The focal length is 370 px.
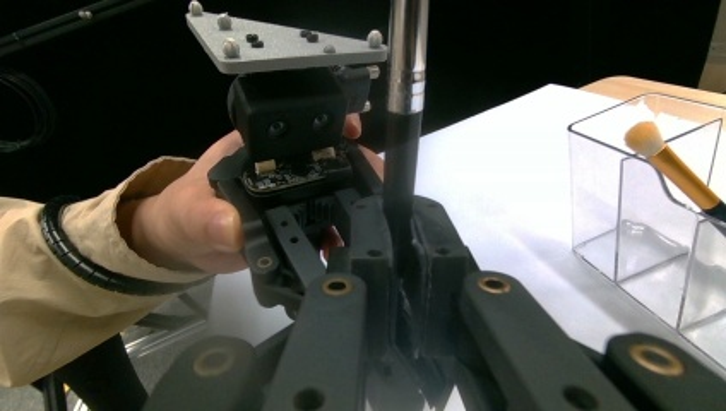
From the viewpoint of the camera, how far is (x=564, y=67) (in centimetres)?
91.5

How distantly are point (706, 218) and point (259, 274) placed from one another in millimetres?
185

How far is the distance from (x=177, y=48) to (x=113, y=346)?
2.073 feet

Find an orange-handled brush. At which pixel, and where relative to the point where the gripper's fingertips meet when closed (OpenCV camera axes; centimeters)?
[677, 175], offset (12.2, -2.1, 4.0)

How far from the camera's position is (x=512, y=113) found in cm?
48.8

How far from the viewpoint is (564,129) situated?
0.42 m

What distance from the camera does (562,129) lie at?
418mm

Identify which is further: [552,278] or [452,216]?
[452,216]

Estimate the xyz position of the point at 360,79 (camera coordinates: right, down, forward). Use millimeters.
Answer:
(-1, -53, 157)

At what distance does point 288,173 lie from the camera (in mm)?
157

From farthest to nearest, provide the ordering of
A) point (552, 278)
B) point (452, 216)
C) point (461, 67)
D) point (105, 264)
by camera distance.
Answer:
point (461, 67) > point (452, 216) > point (552, 278) > point (105, 264)

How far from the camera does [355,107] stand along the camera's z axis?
169 millimetres

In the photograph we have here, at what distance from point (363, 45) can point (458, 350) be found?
109 mm

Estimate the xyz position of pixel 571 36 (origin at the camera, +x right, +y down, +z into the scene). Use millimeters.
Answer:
(502, -406, 884)

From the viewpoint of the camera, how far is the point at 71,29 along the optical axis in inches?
29.44

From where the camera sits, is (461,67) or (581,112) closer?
(581,112)

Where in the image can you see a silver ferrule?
(408, 52)

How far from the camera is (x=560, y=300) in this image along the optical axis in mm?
242

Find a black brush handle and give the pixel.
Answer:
(403, 146)

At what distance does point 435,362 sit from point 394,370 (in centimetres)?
1.0
